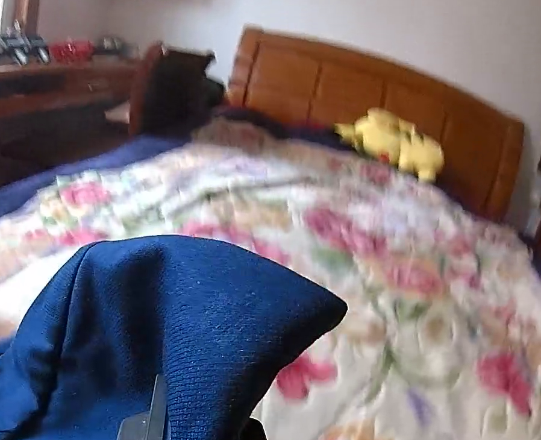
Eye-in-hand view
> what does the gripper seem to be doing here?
handling some dark blue fabric
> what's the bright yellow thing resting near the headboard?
it looks like a yellow plush toy.
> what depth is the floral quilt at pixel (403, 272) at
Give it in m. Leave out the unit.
0.76
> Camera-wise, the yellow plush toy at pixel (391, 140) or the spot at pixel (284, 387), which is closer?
spot at pixel (284, 387)
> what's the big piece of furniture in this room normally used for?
sleeping on
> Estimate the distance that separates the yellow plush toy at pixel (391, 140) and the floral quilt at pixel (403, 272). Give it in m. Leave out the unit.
0.82
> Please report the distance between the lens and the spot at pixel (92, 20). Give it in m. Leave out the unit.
1.79
